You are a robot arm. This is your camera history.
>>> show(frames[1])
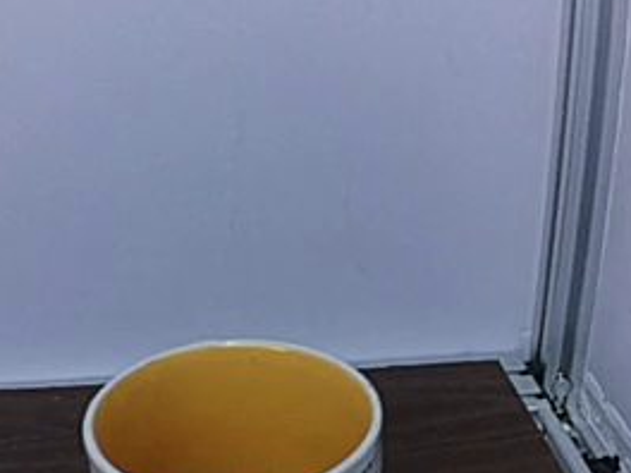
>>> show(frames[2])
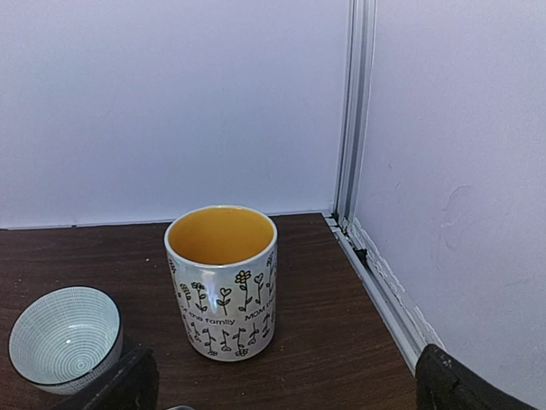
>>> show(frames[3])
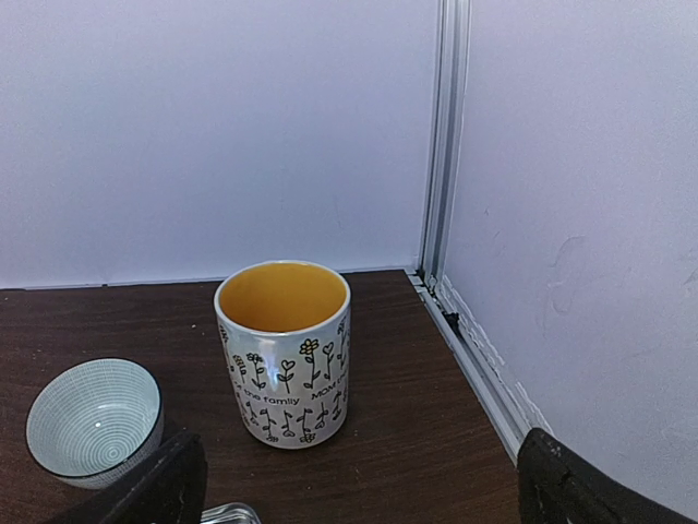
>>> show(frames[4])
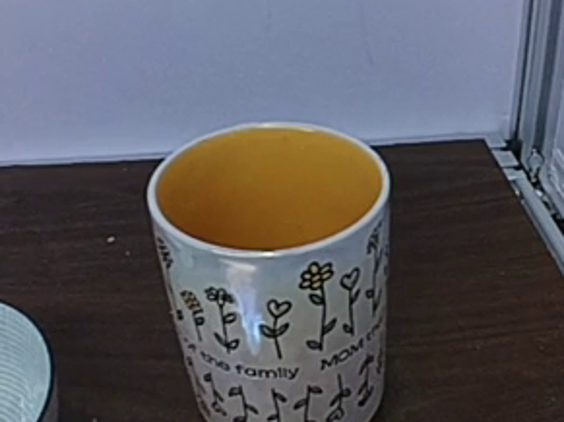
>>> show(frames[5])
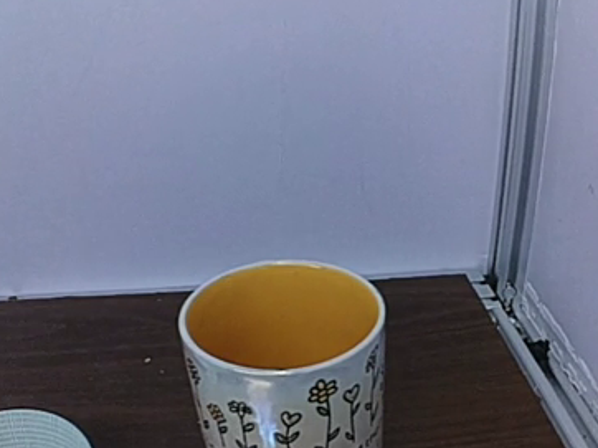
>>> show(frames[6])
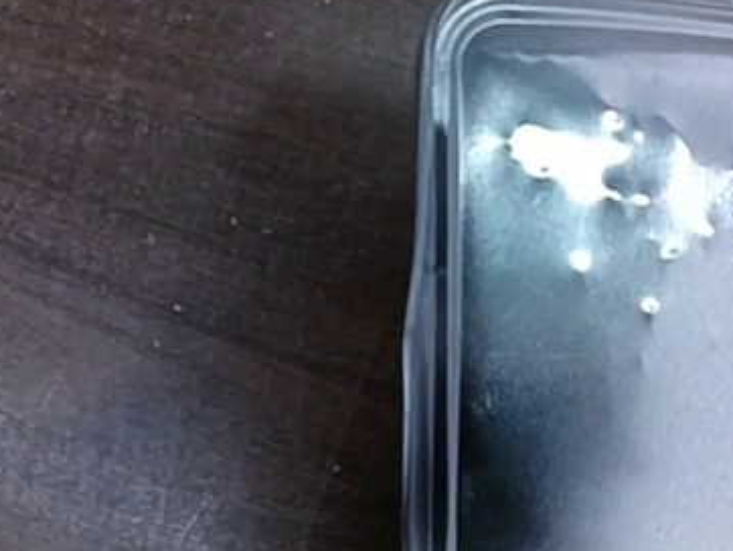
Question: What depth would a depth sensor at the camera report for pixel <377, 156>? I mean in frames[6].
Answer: Roughly 104 mm.

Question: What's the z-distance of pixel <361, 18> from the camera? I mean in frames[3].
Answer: Depth: 379 mm.

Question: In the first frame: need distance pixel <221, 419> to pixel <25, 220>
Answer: I get 256 mm.

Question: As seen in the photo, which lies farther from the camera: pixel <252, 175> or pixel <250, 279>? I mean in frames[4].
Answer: The farther one is pixel <252, 175>.

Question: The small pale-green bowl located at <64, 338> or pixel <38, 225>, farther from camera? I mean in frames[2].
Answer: I think pixel <38, 225>.

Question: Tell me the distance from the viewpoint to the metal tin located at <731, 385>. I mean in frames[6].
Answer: 107 mm from the camera.

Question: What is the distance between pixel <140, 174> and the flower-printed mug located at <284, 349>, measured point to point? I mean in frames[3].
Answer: About 356 mm apart.

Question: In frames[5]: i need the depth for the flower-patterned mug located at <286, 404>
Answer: That's 202 mm.

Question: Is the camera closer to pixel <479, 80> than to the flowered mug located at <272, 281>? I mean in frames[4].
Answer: No

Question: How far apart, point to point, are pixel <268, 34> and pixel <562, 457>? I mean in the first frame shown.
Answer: I get 284 mm.

